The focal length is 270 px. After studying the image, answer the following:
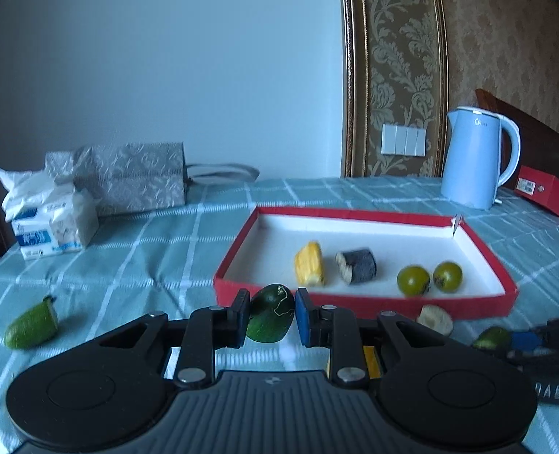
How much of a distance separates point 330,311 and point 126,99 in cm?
78.3

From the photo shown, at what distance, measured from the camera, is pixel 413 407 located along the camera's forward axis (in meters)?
0.045

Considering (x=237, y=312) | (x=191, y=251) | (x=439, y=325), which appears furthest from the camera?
(x=191, y=251)

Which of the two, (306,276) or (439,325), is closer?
(439,325)

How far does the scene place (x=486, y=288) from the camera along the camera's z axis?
0.253 m

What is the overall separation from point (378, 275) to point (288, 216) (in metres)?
0.160

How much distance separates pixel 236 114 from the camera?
0.691m

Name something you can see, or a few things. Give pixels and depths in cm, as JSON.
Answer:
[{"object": "red shallow cardboard tray", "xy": [366, 304], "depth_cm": 21.5}]

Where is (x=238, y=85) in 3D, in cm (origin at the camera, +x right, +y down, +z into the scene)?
(-10.8, -38.2, 65.9)

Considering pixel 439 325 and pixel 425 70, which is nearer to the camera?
pixel 439 325

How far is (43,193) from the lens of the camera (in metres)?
0.291

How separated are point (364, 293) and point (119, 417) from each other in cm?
25.5

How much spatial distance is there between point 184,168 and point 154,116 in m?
0.296

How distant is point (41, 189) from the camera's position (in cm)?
28.8

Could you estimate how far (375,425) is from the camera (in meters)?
0.042

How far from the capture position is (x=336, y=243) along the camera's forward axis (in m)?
0.358

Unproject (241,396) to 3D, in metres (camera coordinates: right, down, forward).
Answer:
(-0.008, 0.038, 0.052)

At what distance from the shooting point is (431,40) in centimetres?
63.9
